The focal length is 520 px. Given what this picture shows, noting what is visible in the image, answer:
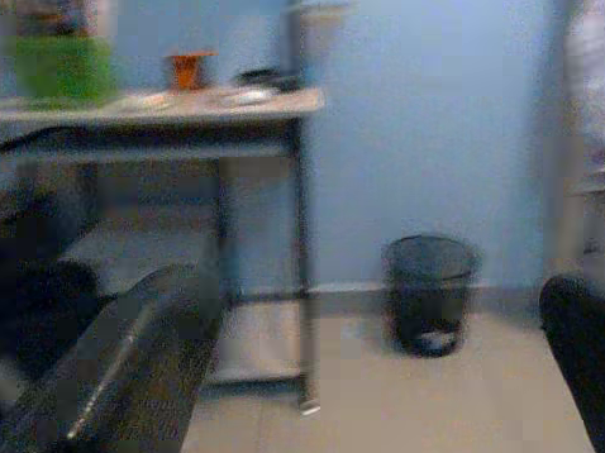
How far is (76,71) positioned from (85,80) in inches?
0.75

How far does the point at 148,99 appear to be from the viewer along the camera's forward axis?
0.95 m

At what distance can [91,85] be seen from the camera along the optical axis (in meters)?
0.93

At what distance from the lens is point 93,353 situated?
0.228 ft

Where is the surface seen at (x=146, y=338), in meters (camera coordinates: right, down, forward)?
(-0.022, 0.016, 0.074)

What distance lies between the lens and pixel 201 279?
94 millimetres

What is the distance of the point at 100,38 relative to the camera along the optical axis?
96.5cm

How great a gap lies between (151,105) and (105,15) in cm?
23.2

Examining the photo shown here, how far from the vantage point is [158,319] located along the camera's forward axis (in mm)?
78

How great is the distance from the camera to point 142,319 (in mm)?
76

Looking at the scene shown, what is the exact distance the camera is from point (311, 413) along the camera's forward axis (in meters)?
1.08

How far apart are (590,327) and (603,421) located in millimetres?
15

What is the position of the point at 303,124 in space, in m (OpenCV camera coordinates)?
(0.002, -0.182, 0.934)

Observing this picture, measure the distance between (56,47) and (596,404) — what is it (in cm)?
99.0

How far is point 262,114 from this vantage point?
2.910ft

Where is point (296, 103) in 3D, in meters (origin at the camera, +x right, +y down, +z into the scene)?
(-0.009, -0.222, 0.939)
